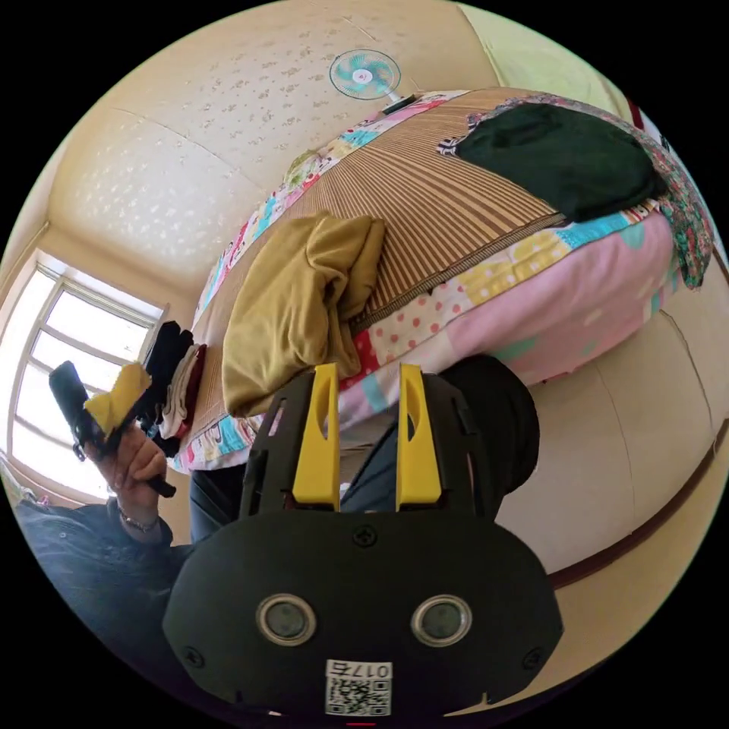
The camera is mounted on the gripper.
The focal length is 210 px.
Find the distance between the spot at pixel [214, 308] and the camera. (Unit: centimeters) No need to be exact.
86 cm
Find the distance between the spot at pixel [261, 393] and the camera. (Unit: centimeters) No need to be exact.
26 cm
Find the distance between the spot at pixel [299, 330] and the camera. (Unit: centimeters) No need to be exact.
20 cm
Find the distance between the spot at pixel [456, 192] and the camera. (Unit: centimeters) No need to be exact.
22 cm
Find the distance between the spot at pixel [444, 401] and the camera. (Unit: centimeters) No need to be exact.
9 cm
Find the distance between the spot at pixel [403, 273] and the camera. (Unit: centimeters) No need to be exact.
22 cm
